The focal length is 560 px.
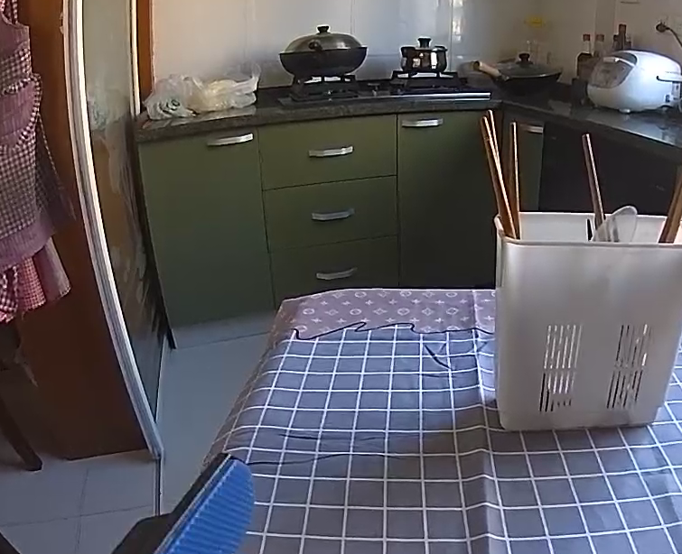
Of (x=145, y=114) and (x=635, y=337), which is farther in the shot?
(x=145, y=114)

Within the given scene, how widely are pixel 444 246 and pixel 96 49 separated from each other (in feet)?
4.662

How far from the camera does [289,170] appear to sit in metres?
1.850

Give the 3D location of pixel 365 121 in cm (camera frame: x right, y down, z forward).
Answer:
(6.8, -52.5, 183.4)

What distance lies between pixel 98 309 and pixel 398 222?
111.8 cm

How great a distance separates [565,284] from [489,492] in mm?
151

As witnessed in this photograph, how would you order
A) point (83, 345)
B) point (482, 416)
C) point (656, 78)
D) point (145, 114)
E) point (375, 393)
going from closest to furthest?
point (482, 416) → point (375, 393) → point (83, 345) → point (656, 78) → point (145, 114)

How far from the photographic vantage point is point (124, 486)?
136.4 centimetres

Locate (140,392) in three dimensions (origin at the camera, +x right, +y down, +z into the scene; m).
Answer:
(-0.542, 0.291, 1.386)

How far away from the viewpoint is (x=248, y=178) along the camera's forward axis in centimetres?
183.1

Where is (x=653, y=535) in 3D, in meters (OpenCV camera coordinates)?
(0.192, 0.167, 0.285)

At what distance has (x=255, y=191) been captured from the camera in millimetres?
1853

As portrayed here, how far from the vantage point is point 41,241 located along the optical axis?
3.846ft

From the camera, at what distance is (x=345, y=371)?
51.1 centimetres

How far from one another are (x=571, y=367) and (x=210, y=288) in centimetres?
171.6

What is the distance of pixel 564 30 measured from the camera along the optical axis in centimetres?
213.5

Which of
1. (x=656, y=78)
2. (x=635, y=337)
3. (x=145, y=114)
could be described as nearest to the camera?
(x=635, y=337)

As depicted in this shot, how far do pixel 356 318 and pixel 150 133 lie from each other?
137.6cm

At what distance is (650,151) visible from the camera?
1.178 metres

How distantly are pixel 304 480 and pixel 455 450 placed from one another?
4.50 inches

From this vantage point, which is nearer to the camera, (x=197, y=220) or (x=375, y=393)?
(x=375, y=393)

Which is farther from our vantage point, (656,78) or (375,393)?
(656,78)

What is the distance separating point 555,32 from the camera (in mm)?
2190
